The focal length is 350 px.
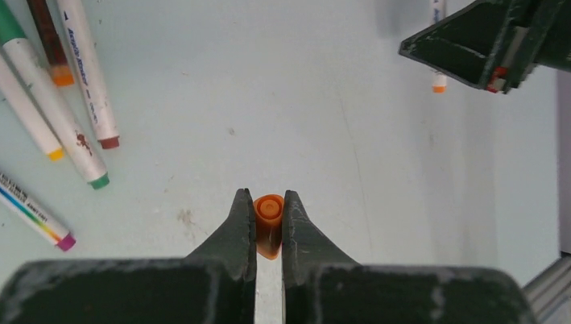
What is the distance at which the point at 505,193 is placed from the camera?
490mm

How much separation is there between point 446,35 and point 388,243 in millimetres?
208

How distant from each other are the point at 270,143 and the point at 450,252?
29.1cm

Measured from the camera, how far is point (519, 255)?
52.6 cm

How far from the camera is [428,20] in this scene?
0.37 meters

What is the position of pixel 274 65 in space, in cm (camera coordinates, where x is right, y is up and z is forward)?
(-0.9, 7.7, 27.4)

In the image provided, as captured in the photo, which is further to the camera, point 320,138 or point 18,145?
point 320,138

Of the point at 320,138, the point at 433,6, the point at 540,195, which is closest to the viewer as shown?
the point at 320,138

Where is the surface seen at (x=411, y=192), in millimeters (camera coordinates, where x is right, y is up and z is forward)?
(136, -33, 379)

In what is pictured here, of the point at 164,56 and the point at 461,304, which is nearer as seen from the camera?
the point at 461,304

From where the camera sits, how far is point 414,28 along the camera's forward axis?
360 mm

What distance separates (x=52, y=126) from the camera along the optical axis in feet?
0.64

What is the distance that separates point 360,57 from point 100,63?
0.22 m

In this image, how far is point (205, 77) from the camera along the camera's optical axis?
0.805 feet

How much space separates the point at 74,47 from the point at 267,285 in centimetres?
22.1

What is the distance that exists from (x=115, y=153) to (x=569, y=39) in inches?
11.91

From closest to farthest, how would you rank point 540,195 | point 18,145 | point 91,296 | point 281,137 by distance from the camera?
point 91,296
point 18,145
point 281,137
point 540,195

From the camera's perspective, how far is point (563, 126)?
0.59 metres

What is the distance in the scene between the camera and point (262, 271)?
0.28 m

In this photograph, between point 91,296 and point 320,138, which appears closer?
point 91,296

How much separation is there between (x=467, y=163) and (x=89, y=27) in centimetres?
42.1

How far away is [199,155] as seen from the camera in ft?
0.81

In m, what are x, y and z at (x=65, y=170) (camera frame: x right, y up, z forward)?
(-0.133, -0.005, 0.204)
